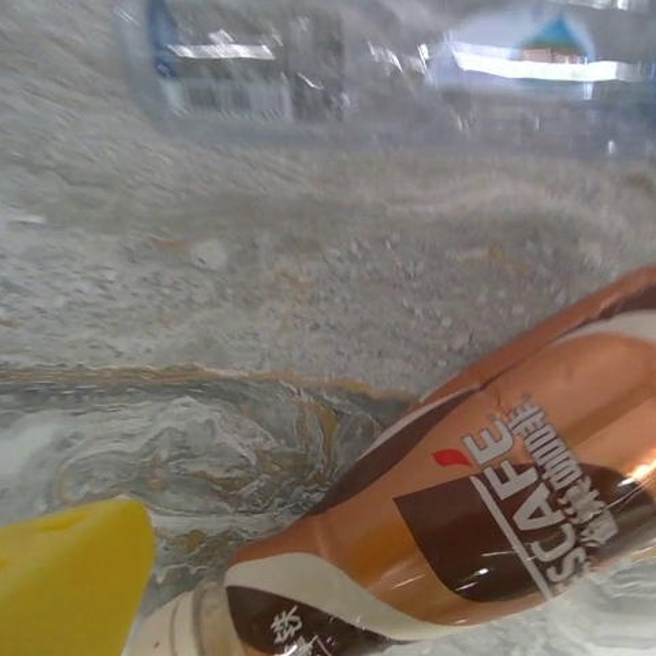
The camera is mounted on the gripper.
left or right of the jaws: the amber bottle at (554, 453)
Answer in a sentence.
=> Relative to my fingers, the amber bottle at (554, 453) is on my right.
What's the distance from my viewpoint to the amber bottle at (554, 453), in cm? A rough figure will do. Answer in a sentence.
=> Looking through the camera, the amber bottle at (554, 453) is about 11 centimeters away.
